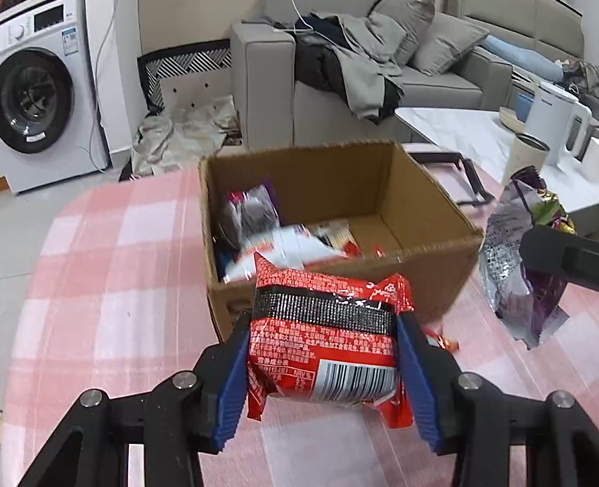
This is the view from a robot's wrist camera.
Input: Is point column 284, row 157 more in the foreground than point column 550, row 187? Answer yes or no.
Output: yes
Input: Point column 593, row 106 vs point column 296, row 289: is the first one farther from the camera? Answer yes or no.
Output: yes
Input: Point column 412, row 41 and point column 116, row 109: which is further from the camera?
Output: Point column 412, row 41 is farther.
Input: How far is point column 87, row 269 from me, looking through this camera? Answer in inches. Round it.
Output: Close to 16in.
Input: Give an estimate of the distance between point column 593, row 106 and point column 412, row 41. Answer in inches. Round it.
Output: They're about 50in apart.
